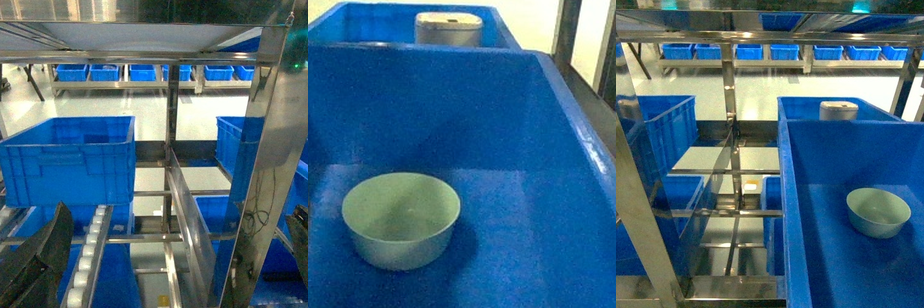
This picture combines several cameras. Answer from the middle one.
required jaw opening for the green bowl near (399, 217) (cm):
11.2
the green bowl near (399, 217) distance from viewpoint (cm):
54.4
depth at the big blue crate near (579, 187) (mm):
382
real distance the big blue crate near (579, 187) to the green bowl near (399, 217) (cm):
23.7
